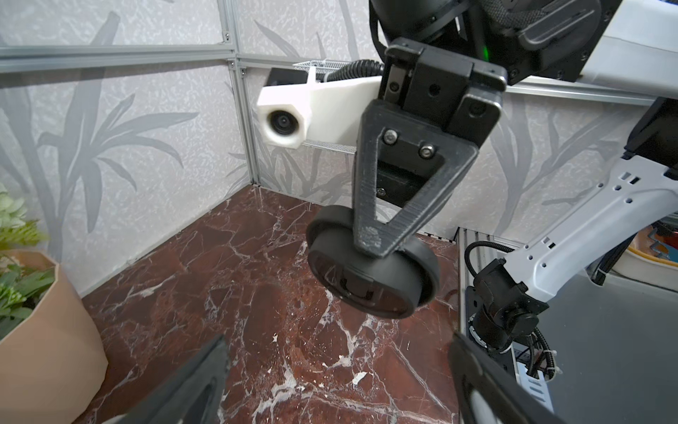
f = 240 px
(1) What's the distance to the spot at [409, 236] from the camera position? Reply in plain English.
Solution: It's roughly 11.2 centimeters from the lens.
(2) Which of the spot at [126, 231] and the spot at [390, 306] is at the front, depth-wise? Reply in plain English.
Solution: The nearer one is the spot at [390, 306].
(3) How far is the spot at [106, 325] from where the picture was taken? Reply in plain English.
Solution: Somewhere near 43.4 centimeters.
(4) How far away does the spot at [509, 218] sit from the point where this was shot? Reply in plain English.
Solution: That's 64.2 centimeters.
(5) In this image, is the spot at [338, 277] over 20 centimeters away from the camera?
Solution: no
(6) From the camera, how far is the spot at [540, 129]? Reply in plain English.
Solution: Somewhere near 53.0 centimeters.
